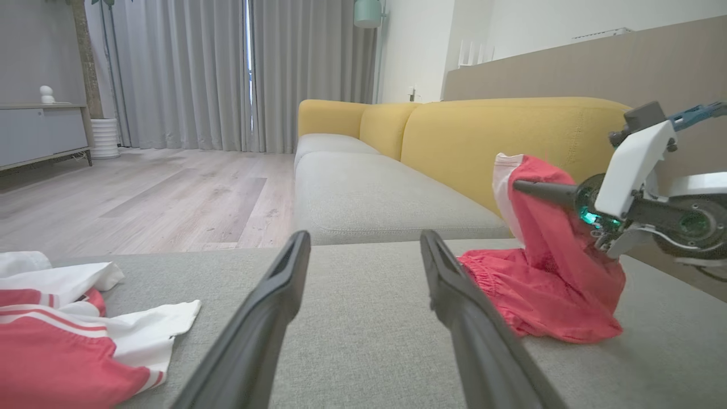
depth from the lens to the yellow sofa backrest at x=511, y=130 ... 32.4 inches
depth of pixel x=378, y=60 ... 128.5 inches
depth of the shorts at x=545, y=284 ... 11.7 inches
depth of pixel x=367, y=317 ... 11.3 inches
